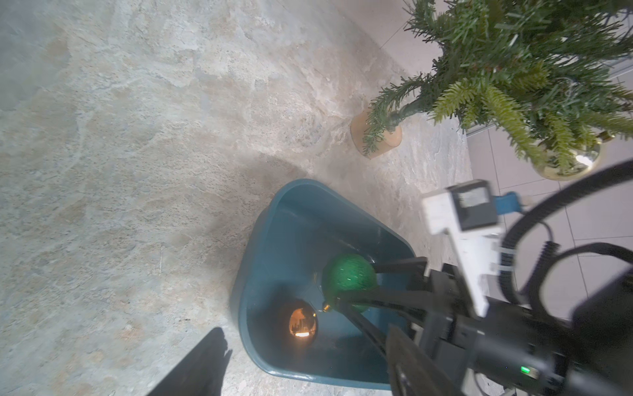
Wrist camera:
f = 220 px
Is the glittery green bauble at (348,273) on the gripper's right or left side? Right
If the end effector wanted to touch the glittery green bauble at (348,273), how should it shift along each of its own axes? Right: 1.6 in, then down: 2.8 in, then forward: 4.4 in
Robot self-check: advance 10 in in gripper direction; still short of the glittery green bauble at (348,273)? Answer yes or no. No
